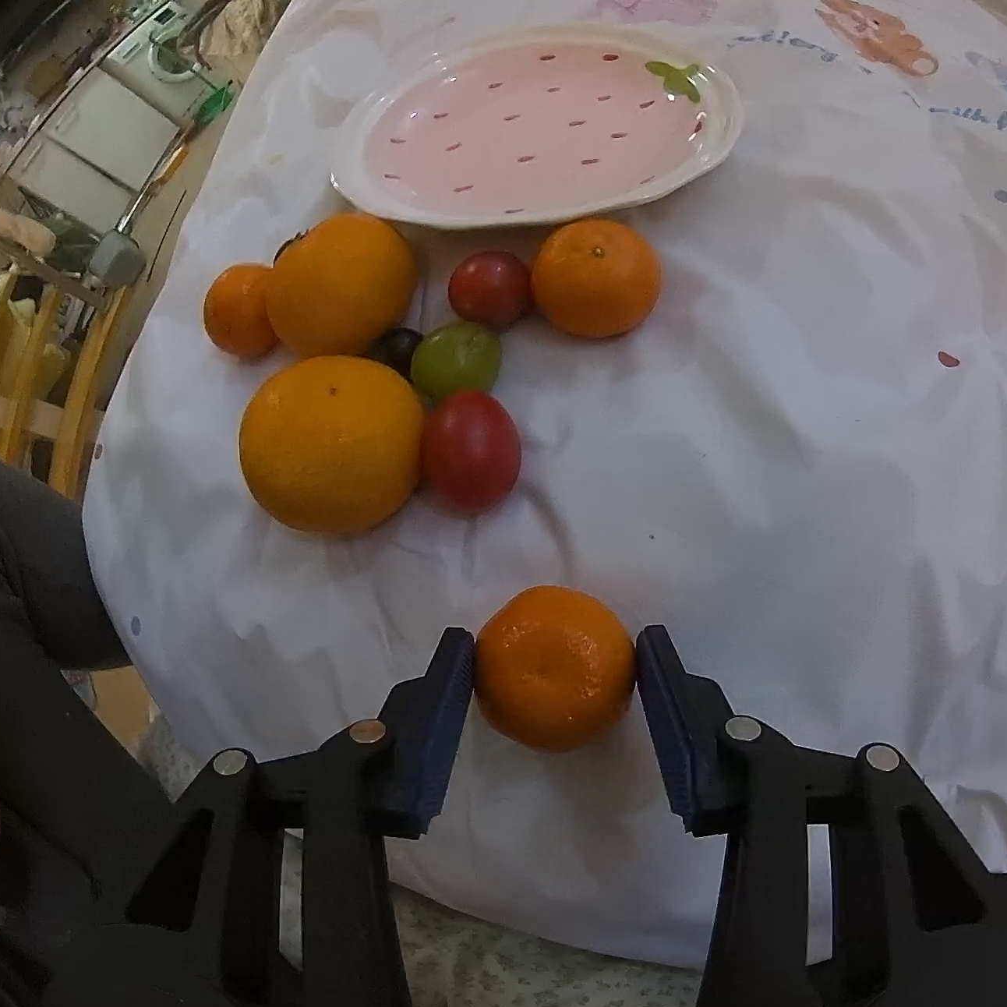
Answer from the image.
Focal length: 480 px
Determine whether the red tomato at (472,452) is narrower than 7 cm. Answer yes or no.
yes

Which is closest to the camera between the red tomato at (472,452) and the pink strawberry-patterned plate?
red tomato

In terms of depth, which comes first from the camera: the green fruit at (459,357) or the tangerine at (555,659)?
tangerine

